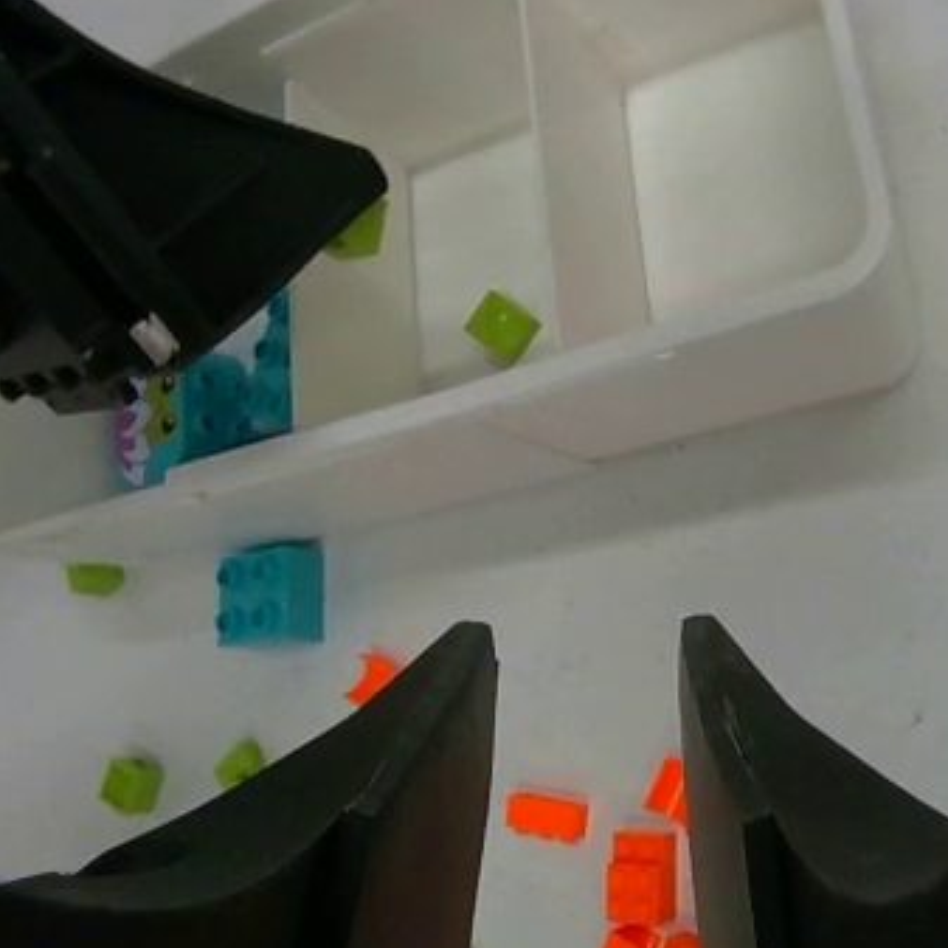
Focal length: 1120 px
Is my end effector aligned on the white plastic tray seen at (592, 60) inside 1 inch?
no
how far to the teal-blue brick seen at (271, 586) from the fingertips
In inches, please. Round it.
10
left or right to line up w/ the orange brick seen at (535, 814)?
left
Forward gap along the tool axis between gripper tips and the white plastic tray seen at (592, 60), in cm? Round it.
24
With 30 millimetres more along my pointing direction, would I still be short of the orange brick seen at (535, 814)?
yes
